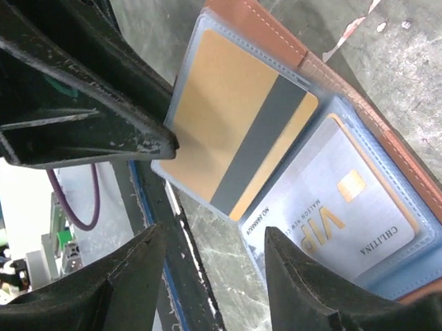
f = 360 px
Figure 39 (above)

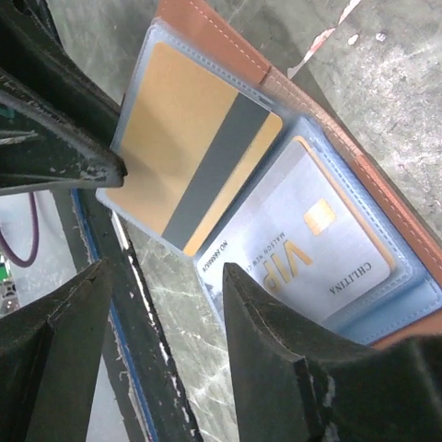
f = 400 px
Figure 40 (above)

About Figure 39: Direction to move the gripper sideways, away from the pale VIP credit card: left.
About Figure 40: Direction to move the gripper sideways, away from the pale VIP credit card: left.
